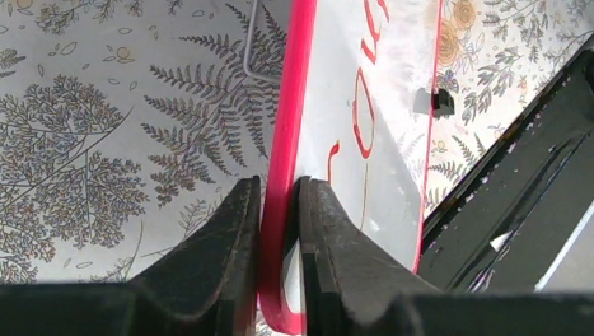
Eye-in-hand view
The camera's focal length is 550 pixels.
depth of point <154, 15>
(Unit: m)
Roughly 0.348m
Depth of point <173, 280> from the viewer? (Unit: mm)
Roughly 80mm
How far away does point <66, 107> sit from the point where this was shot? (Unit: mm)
Roughly 321mm
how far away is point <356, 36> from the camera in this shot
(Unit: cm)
Roughly 18.8cm
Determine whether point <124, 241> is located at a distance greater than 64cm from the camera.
No
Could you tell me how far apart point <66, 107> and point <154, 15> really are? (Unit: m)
Roughly 0.081m
